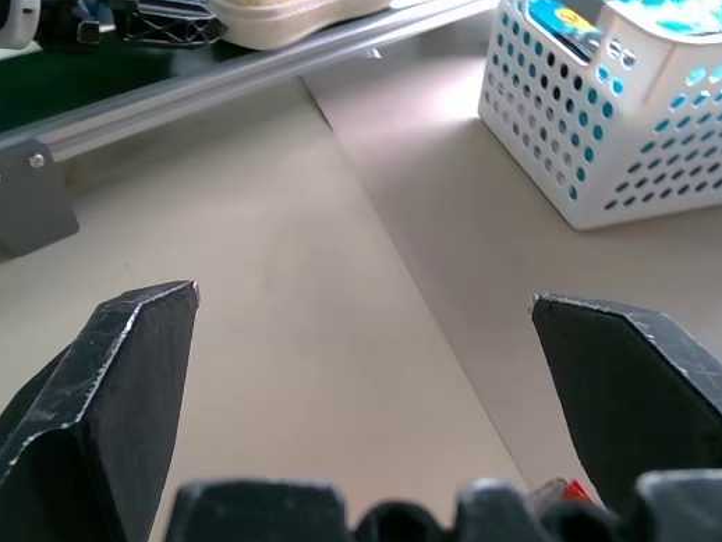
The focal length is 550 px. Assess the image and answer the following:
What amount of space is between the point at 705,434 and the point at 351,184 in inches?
12.46

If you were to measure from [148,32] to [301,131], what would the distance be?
135 mm

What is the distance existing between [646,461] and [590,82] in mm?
282

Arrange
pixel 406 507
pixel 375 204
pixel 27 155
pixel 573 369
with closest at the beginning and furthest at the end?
pixel 406 507 < pixel 573 369 < pixel 27 155 < pixel 375 204

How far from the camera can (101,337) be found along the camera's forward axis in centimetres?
6.7

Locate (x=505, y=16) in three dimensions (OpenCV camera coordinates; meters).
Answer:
(0.096, -0.170, 0.373)

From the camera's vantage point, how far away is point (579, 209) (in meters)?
0.34

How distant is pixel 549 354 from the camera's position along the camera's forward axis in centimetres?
10.0

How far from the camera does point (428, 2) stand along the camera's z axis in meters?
0.43

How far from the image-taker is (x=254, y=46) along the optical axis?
338 mm

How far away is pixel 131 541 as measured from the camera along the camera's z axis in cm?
6.4

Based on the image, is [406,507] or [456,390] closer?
[406,507]

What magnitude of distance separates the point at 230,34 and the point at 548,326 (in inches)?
11.91

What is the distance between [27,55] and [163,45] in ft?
0.27

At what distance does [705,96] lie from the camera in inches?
11.54

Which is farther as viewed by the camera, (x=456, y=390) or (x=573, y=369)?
(x=456, y=390)

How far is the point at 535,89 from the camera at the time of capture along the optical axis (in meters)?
0.36

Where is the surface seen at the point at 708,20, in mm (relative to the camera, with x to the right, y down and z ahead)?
(246, -178, 404)

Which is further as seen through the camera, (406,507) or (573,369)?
(573,369)

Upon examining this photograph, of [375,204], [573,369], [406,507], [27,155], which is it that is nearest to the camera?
[406,507]

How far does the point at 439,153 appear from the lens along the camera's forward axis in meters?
0.40

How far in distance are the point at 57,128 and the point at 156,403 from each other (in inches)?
9.45

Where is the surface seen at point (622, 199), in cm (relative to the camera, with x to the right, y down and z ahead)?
(15.7, -4.3, 34.2)
